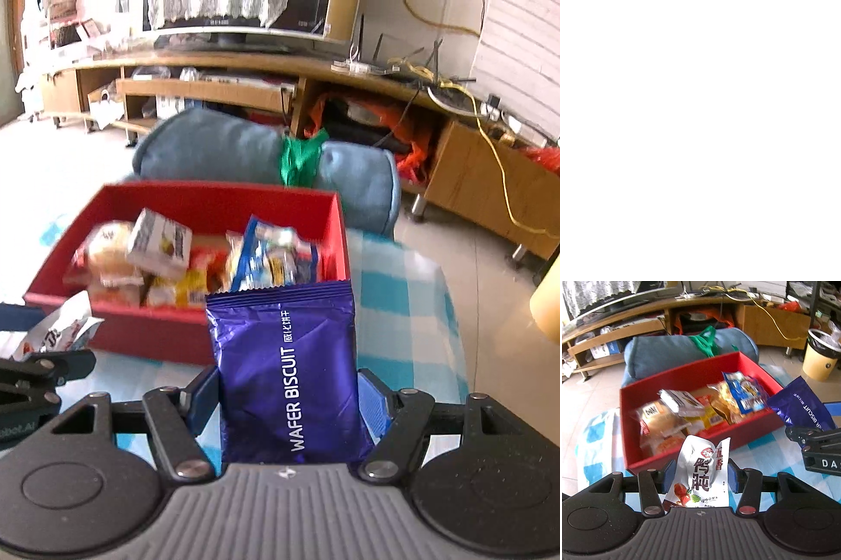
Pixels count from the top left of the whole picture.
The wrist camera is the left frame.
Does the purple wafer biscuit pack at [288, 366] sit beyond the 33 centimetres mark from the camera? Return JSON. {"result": false}
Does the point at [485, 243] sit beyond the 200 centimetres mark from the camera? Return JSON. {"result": false}
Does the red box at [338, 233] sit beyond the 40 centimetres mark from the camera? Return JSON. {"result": false}
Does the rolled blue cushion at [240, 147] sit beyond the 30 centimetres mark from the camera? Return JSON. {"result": true}
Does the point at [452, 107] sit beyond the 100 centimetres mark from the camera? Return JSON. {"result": false}
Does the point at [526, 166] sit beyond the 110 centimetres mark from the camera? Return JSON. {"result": false}
